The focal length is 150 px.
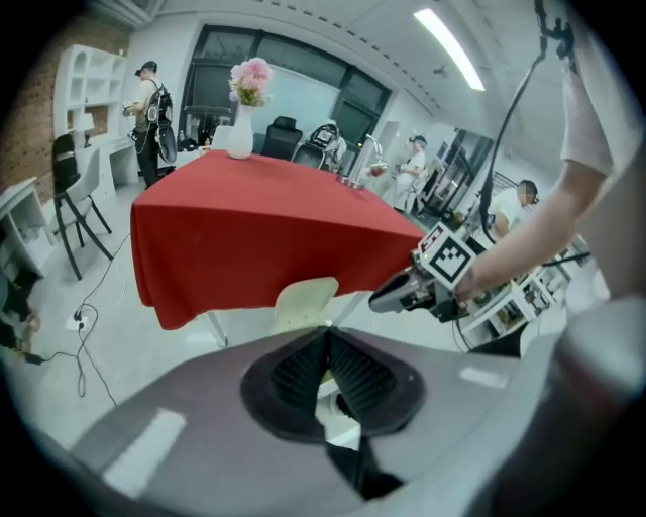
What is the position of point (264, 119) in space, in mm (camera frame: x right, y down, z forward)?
(-1015, -2265, 2010)

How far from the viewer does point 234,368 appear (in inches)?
2.09

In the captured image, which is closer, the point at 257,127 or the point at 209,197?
the point at 209,197

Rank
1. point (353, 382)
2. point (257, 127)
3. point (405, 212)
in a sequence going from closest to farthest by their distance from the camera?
point (353, 382) → point (257, 127) → point (405, 212)

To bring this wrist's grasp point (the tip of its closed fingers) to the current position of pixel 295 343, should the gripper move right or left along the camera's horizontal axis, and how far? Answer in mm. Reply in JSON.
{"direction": "left", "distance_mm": 26}

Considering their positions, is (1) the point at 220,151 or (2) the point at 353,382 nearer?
(2) the point at 353,382

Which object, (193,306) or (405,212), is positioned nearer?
(193,306)

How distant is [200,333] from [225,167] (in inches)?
32.88

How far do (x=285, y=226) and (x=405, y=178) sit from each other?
337.2cm

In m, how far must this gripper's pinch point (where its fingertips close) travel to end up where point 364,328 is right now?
1.067

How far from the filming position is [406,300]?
9.26 inches

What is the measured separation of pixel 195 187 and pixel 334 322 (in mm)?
962

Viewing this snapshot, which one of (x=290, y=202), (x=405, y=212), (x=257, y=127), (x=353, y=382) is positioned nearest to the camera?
(x=353, y=382)

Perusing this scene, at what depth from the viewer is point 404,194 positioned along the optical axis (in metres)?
3.059

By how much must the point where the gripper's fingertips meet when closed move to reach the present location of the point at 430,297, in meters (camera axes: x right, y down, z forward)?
(0.173, 0.024, 0.114)

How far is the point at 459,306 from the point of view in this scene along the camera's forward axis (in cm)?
21.3

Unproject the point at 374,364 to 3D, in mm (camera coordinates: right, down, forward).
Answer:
(26, 57, 65)

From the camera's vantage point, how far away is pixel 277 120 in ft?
5.189

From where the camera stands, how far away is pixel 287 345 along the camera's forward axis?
0.260ft

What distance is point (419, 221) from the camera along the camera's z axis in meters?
3.331

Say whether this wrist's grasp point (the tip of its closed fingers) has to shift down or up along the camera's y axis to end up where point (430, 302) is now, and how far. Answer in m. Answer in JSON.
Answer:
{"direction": "down", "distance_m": 0.036}

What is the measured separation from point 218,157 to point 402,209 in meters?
3.699

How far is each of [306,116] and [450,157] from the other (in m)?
4.280

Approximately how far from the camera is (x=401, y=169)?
2.656m

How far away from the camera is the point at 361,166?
0.629 metres

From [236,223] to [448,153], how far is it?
219.30 inches

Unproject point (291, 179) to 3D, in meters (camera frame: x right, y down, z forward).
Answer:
(-0.107, -0.234, 0.456)
